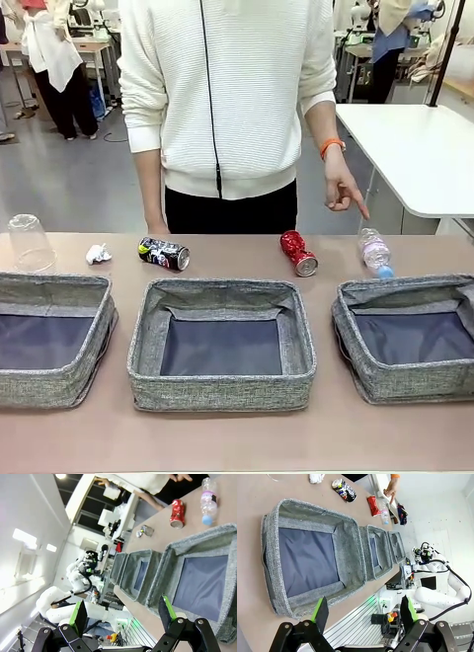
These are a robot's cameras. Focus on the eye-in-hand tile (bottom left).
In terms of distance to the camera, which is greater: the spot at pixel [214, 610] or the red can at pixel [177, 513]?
red can at pixel [177, 513]
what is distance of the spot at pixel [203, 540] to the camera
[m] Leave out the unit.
0.275
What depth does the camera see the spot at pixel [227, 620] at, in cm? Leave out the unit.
15.8
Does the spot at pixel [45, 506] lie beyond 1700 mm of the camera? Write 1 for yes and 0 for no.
1
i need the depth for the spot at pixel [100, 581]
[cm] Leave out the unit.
258.5
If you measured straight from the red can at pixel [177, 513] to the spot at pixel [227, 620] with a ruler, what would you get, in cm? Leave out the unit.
43.9
